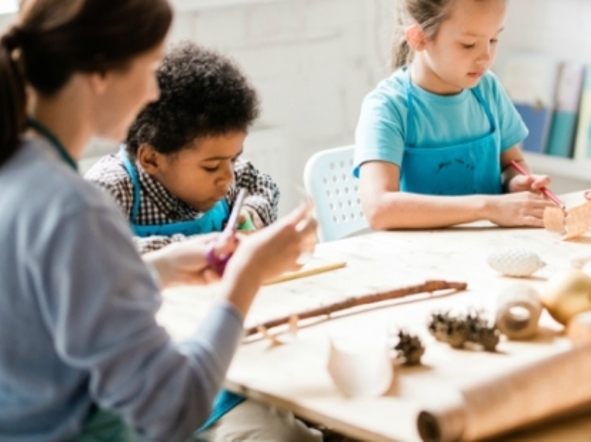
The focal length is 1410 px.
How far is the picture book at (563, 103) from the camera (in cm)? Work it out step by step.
Edges: (573, 61), (558, 156)
Actual size ≈ 29.2 cm
Size in pixels = √((573 − 558)² + (156 − 61)²) = 96 px
Distance = focal length × actual size / size in pixels = 1410 × 29.2 / 96 = 428.9 cm
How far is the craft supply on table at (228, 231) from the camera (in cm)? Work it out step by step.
Edges: (246, 192), (212, 268)
Actual size ≈ 11.2 cm
Size in pixels = √((246 − 212)² + (268 − 192)²) = 83 px
Distance = focal length × actual size / size in pixels = 1410 × 11.2 / 83 = 190.3 cm
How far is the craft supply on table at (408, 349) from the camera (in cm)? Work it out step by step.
Edges: (402, 329), (402, 365)
Actual size ≈ 4.4 cm
Size in pixels = 365 − 329 = 36 px
Distance = focal length × actual size / size in pixels = 1410 × 4.4 / 36 = 172.3 cm
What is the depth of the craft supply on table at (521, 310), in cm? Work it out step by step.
Edges: (518, 283), (518, 339)
Actual size ≈ 7.2 cm
Size in pixels = 339 − 283 = 56 px
Distance = focal length × actual size / size in pixels = 1410 × 7.2 / 56 = 181.3 cm
